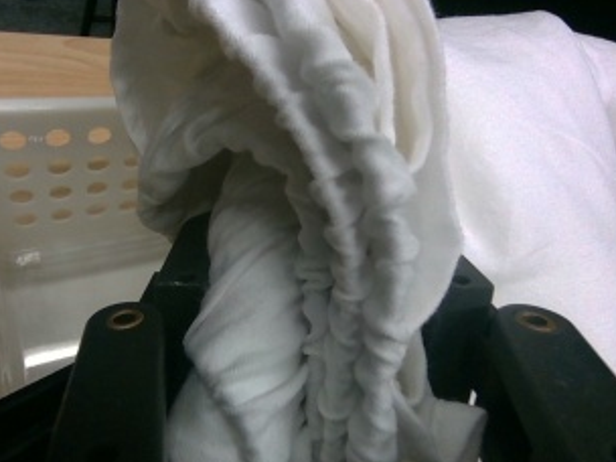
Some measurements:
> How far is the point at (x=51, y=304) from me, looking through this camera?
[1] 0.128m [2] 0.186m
2
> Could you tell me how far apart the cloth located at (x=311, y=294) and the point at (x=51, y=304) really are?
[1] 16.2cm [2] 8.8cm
1
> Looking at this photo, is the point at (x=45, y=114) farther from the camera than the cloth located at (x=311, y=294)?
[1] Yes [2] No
1
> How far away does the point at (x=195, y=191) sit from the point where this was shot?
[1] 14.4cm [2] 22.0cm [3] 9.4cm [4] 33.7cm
3
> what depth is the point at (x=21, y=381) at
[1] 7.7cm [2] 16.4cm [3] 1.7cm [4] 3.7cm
2
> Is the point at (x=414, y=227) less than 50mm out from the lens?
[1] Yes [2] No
2
